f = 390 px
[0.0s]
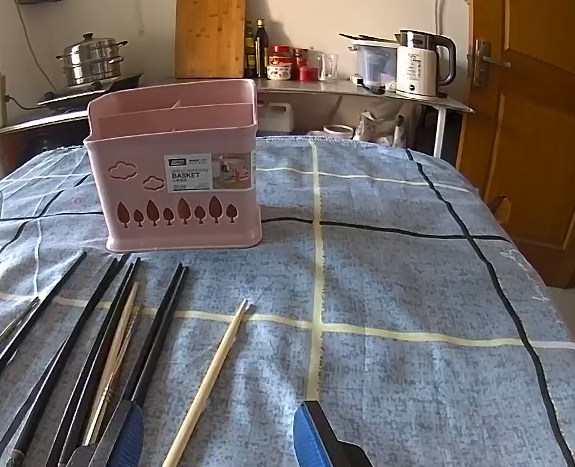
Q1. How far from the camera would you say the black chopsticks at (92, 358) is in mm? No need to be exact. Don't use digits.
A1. two hundred eighteen millimetres

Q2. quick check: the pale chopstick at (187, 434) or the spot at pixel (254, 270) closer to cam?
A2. the pale chopstick at (187, 434)

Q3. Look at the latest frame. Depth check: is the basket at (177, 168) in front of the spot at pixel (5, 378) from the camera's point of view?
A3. no

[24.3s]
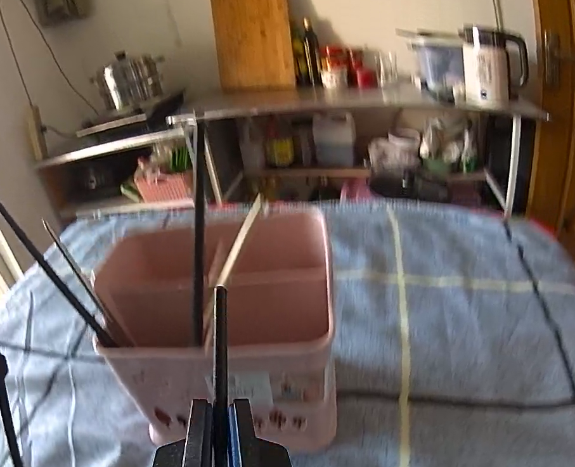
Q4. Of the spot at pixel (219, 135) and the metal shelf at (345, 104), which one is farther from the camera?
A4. the spot at pixel (219, 135)

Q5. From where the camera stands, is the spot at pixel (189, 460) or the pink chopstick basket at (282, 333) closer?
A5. the spot at pixel (189, 460)

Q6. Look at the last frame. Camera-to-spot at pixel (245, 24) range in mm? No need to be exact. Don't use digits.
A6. one thousand three hundred eighty-eight millimetres

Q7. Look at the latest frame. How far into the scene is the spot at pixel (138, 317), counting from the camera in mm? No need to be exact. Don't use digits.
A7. two hundred forty-five millimetres

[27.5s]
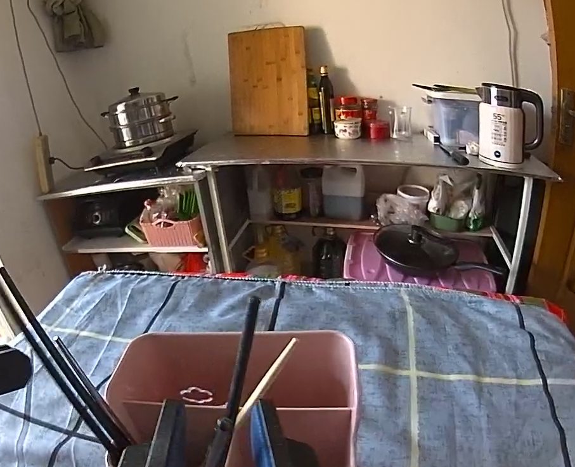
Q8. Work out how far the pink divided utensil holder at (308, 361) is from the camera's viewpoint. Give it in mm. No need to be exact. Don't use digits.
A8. two hundred forty-three millimetres

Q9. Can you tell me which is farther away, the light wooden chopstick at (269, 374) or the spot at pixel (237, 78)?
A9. the spot at pixel (237, 78)

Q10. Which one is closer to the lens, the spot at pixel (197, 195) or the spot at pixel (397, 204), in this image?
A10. the spot at pixel (197, 195)

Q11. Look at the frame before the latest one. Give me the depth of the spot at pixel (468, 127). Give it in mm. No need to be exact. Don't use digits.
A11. one thousand three hundred forty-four millimetres

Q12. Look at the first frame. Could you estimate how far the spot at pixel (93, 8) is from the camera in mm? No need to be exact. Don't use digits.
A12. one thousand four hundred eighty-eight millimetres

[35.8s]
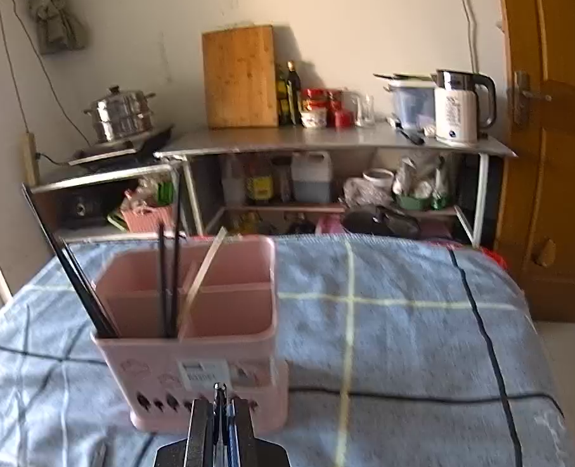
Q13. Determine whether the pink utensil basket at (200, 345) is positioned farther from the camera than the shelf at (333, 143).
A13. no

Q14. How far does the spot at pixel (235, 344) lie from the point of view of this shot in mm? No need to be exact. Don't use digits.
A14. two hundred sixty-six millimetres

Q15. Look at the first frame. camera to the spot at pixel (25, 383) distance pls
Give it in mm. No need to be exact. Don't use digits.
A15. one hundred ninety-six millimetres

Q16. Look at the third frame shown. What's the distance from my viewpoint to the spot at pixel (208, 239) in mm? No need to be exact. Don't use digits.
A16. one thousand three hundred twenty-seven millimetres

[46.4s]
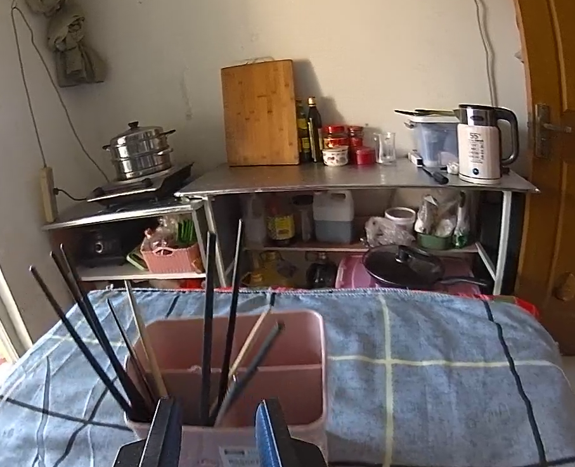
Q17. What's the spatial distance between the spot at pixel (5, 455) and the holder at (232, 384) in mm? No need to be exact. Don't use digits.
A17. three hundred twenty-two millimetres

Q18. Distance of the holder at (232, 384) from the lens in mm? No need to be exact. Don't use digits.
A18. two hundred fifty-three millimetres

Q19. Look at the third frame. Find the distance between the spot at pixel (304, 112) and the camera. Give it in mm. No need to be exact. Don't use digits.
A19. one thousand four hundred fifty millimetres

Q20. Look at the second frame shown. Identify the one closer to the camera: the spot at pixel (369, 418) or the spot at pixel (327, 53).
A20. the spot at pixel (369, 418)

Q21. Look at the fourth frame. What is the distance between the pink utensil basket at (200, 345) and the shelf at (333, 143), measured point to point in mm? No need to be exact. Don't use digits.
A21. one thousand sixty-three millimetres

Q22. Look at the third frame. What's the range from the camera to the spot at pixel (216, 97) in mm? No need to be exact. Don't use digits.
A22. one thousand five hundred seventy-three millimetres

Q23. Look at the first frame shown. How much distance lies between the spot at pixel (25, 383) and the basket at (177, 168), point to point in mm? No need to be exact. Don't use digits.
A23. two hundred five millimetres

